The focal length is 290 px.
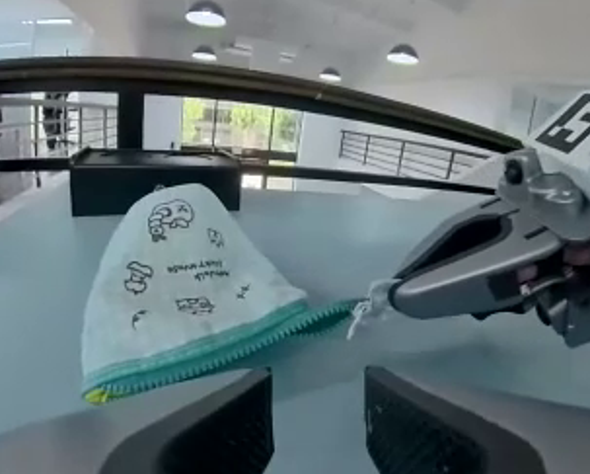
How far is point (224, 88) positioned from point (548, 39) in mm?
5439

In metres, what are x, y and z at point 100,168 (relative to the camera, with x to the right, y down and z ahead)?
(-0.262, -0.088, 0.356)

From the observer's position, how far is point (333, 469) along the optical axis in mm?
125

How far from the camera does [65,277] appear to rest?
0.240 metres

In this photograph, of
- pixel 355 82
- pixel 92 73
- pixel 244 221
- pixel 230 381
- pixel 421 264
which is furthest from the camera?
pixel 355 82

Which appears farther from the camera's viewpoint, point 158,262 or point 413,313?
point 158,262

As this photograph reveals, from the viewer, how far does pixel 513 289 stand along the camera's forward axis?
0.142 m

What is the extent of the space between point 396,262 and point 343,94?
538mm

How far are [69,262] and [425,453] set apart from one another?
1.087 feet

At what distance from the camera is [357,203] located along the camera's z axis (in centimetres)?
61.7

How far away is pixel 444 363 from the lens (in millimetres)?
195

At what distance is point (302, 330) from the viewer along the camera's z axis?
207 mm

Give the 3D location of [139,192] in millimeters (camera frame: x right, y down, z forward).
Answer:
(-217, -61, 388)

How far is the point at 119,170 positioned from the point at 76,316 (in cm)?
23.6

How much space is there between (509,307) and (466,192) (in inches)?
41.61

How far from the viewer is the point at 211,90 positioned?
617mm

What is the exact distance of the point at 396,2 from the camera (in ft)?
13.144

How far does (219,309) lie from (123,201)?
281mm

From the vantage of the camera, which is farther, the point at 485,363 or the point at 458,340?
the point at 458,340

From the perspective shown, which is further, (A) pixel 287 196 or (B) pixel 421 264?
(A) pixel 287 196

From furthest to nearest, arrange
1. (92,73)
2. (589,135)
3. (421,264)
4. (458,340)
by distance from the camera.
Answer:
(92,73)
(458,340)
(421,264)
(589,135)

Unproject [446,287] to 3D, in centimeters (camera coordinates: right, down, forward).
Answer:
(8.8, 3.0, 15.7)

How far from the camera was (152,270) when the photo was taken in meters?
0.196
